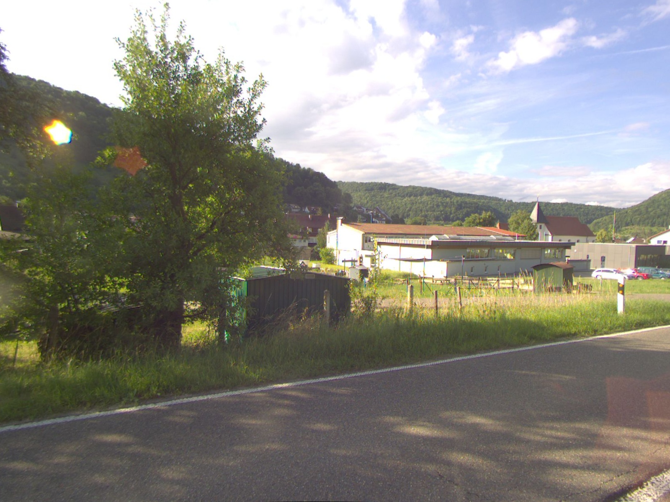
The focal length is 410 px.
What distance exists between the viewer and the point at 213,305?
684 cm

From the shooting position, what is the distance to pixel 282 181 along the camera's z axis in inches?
288

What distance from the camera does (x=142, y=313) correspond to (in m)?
6.07

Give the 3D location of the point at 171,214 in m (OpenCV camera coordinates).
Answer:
(-2.61, -0.56, 6.50)

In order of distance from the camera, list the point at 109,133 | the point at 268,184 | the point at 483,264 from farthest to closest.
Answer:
the point at 483,264 → the point at 268,184 → the point at 109,133

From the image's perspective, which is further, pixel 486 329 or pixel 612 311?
pixel 612 311

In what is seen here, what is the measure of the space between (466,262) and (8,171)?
190 feet

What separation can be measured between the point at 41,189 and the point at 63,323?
207 centimetres

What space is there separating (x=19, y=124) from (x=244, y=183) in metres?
4.23

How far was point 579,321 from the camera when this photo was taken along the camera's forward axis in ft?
28.2

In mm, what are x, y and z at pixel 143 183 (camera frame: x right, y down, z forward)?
(-2924, -998, 6191)

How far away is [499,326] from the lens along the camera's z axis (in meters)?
7.64

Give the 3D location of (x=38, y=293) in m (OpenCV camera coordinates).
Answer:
(-4.58, 0.64, 6.19)

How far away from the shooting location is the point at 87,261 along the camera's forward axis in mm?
4881

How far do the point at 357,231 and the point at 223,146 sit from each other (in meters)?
68.4

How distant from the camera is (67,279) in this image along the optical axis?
6.60 metres

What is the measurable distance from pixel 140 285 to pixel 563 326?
7664 mm

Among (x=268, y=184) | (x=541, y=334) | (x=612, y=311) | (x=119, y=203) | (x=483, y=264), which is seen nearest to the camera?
(x=119, y=203)

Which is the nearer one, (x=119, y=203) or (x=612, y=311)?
(x=119, y=203)

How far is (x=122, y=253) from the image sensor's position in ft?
19.8

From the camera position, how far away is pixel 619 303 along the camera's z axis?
10.6 meters

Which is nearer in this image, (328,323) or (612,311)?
(328,323)

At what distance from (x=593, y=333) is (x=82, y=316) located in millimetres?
9096
